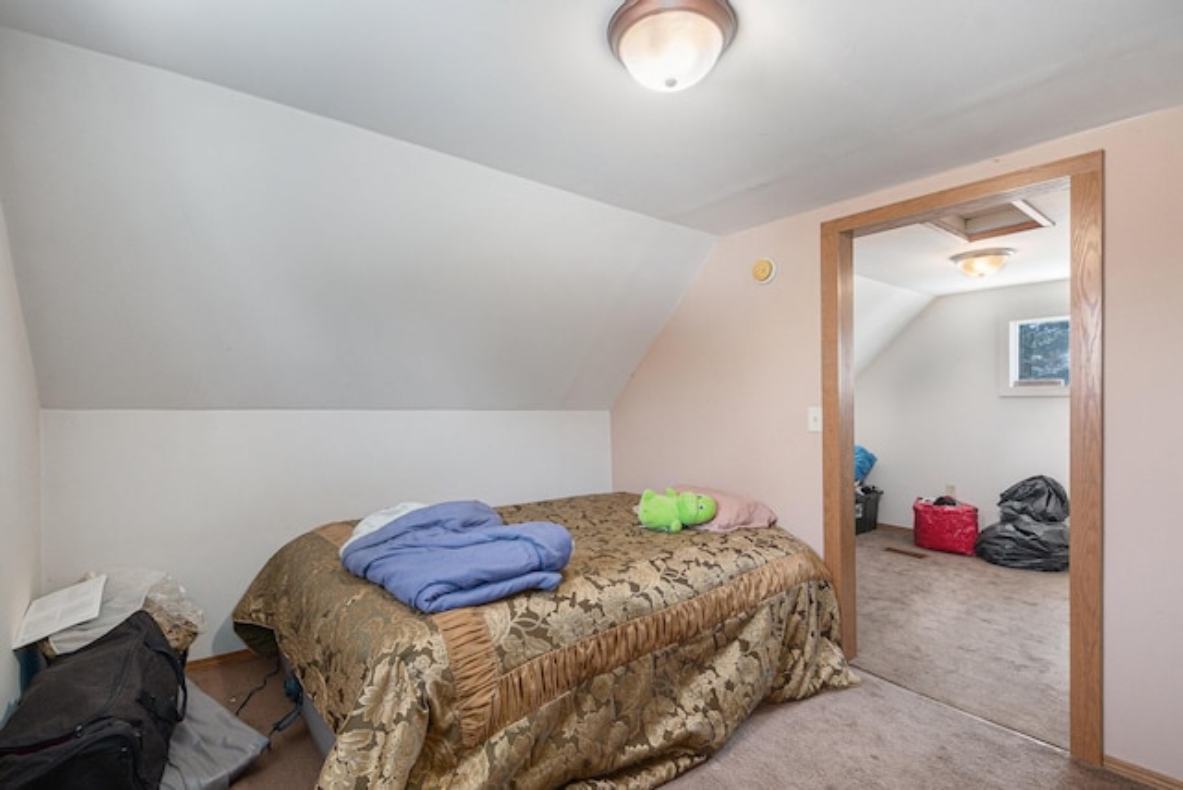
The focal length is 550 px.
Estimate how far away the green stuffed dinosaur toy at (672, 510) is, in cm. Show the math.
Opposite edges: (636, 510), (717, 510)
Actual size ≈ 38.1 cm
Size in the image = 717 − 636 = 81 px
Distance from the camera = focal length × actual size / size in the image = 550 × 38.1 / 81 = 258.7 cm
